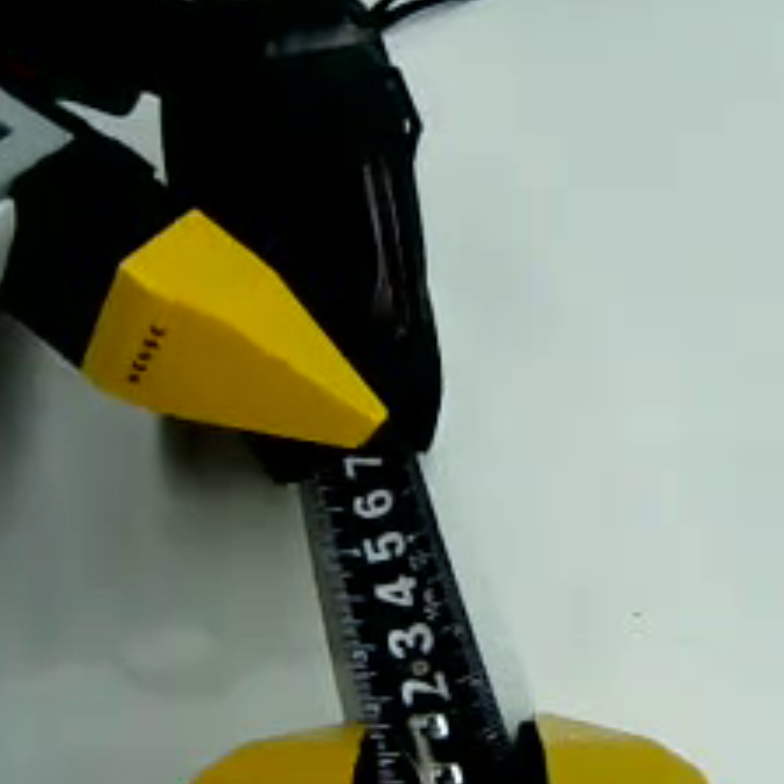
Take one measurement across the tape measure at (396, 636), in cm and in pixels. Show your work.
Actual span ≈ 2.4 cm
Endpoints: (334, 657), (467, 613)
Span in the image = √((467 - 334)² + (657 - 613)²) = 140 px
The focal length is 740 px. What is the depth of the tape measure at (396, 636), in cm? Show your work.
Depth = focal length · actual span / span in the image = 740 · 2.4 / 140 = 12.7 cm
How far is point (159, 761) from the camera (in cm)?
12.4
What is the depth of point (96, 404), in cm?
17.9
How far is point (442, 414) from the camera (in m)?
0.170
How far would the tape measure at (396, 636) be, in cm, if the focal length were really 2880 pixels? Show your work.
Depth = focal length · actual span / span in the image = 2880 · 2.4 / 140 = 49.4 cm
